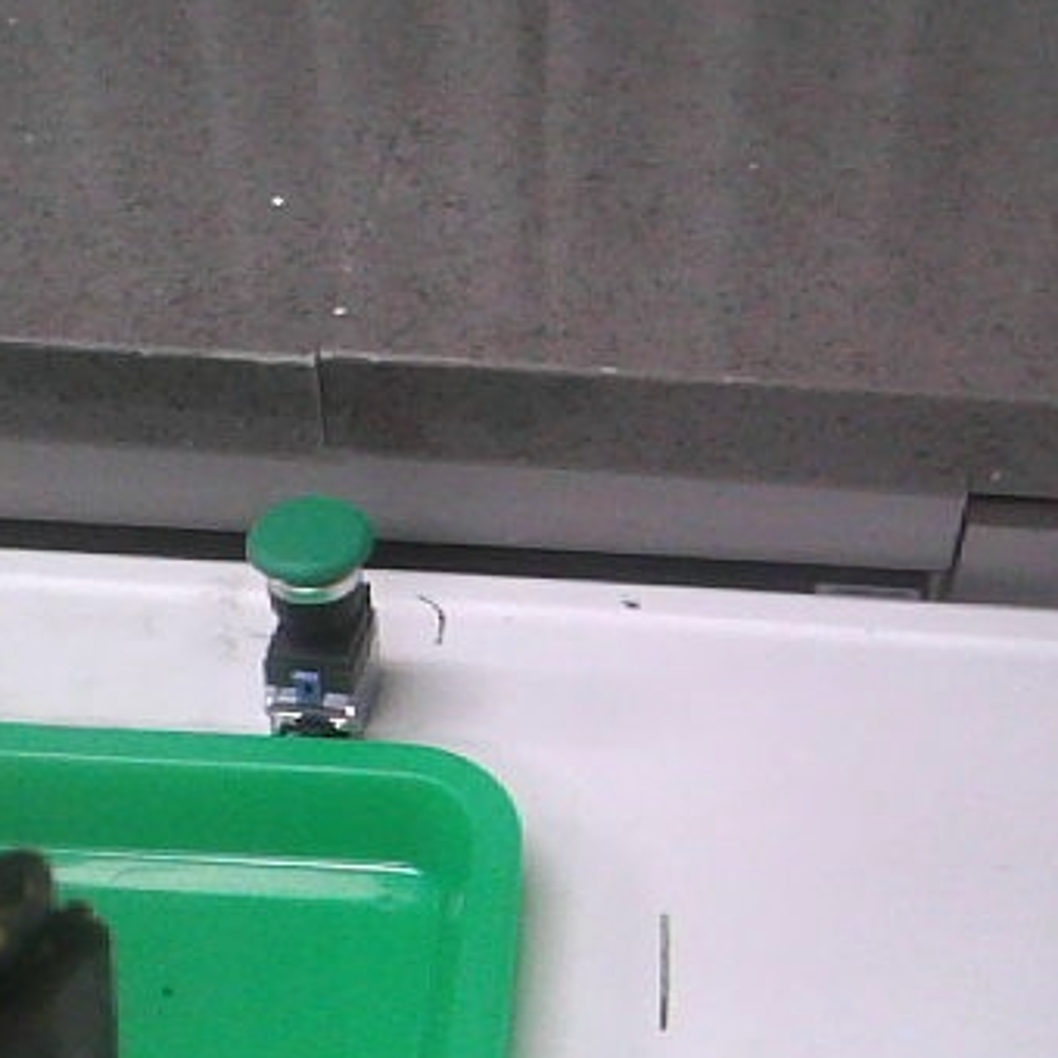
In a list sorted by increasing x-coordinate, would an object exactly at the image centre come before or after the green button at (x=312, y=536)?
[A] after
[B] before
A
Measuring x from the photo's centre, increasing to the left, is the green button at (x=312, y=536)'s horizontal error positive or negative?
[A] negative
[B] positive
B
